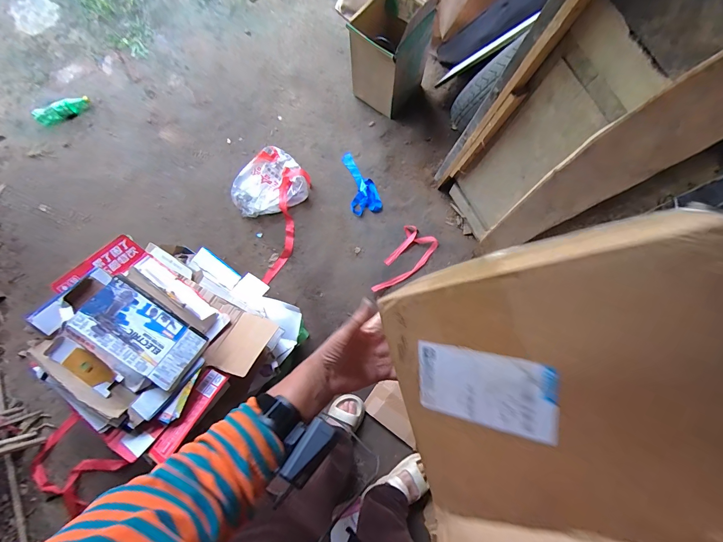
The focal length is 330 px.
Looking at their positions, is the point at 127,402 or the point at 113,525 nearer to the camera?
the point at 113,525

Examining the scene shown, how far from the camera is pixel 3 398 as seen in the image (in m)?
1.239

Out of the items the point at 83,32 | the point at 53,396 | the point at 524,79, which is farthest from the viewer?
the point at 83,32

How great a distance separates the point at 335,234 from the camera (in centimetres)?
136.0

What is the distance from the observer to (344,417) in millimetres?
1143

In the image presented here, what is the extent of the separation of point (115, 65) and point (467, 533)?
7.004ft

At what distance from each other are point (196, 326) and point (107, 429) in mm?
343

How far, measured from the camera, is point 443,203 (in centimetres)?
137.9

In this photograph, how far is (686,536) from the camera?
26.9cm

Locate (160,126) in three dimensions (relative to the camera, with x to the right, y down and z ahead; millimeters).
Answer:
(-976, -703, 1626)

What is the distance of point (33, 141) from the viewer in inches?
61.00

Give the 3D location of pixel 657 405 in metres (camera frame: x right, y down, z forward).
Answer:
(0.228, 0.104, 0.257)

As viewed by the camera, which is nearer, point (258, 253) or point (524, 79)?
point (524, 79)

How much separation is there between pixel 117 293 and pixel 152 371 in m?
0.235

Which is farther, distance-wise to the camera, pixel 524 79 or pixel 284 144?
pixel 284 144

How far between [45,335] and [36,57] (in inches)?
78.59

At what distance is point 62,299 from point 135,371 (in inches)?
11.40

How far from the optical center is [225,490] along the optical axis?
323 mm

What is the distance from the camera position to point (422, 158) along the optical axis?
1443 mm

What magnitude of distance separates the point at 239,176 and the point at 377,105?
664 millimetres

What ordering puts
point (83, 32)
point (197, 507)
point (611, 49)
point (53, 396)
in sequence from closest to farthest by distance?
point (197, 507) → point (611, 49) → point (53, 396) → point (83, 32)

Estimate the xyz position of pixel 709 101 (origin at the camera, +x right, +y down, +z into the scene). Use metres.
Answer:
(0.473, -0.231, 0.455)

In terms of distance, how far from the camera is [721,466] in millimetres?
249
